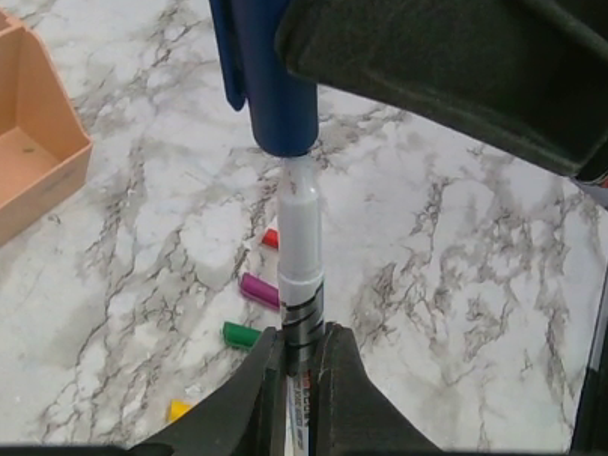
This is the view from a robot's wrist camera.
Find the depth of the surface at [333, 434]. (in centimeters) Leave out the unit.

8.0

closest to cam between the surface at [17, 384] and the surface at [473, 148]?

surface at [17, 384]

How far off is the surface at [17, 384] from the surface at [333, 434] in centimeters? Leave out the unit.

30.1

which is nearer, the surface at [592, 346] or the surface at [86, 221]

surface at [86, 221]

The surface at [599, 206] or the surface at [109, 20]: which one is nearer the camera?

surface at [109, 20]

